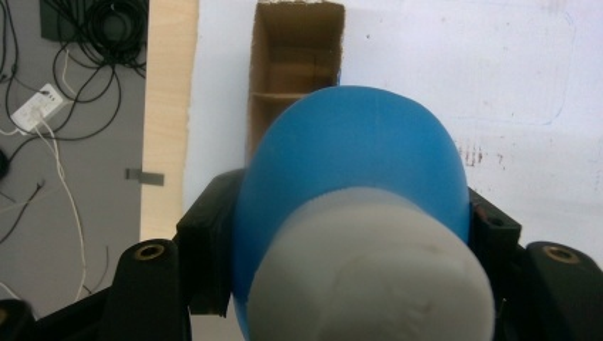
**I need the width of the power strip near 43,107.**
approx. 10.4 cm

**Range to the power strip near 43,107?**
approx. 117.9 cm

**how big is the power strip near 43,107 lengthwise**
approx. 21.7 cm

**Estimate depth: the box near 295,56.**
approx. 48.8 cm

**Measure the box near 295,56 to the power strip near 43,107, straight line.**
approx. 120.5 cm

